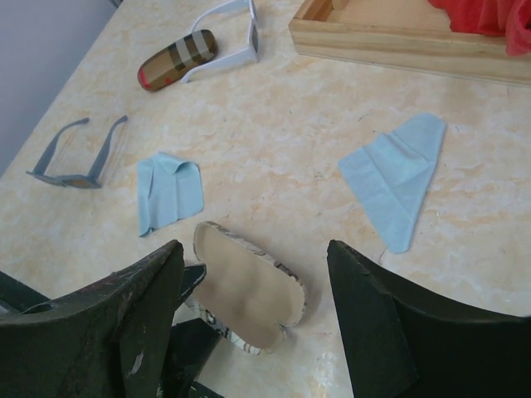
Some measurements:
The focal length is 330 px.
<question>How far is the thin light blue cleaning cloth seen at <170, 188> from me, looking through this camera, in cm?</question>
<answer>47.9</answer>
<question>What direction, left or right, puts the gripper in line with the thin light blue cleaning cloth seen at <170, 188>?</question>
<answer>left</answer>
